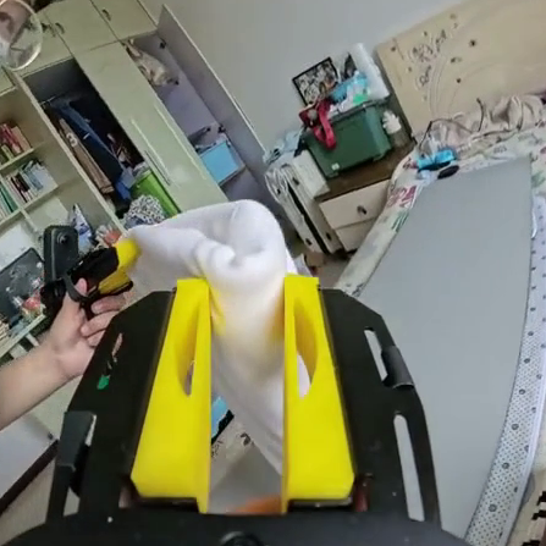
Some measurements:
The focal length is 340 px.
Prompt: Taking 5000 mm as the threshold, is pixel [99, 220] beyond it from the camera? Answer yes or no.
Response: No

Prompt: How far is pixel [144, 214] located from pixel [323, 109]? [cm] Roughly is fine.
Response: Approximately 133 cm

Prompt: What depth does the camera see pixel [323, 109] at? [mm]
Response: Approximately 1871 mm

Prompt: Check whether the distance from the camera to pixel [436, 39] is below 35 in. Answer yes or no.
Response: No

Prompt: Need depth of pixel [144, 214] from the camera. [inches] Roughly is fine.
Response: Approximately 87 in

